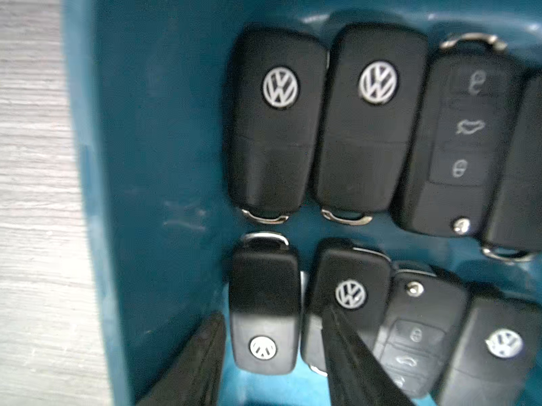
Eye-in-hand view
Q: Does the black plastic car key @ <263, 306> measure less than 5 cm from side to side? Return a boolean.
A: true
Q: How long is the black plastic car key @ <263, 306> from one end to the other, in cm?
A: 6.3 cm
